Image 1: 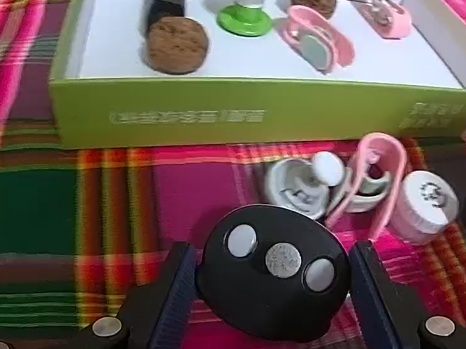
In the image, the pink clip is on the right.
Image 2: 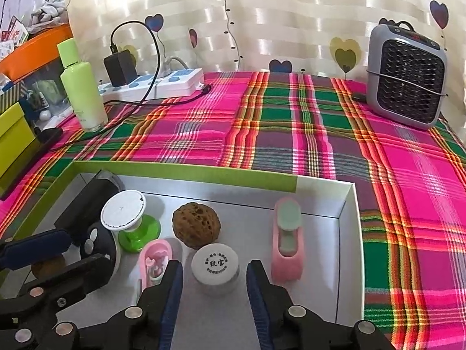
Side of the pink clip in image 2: left.
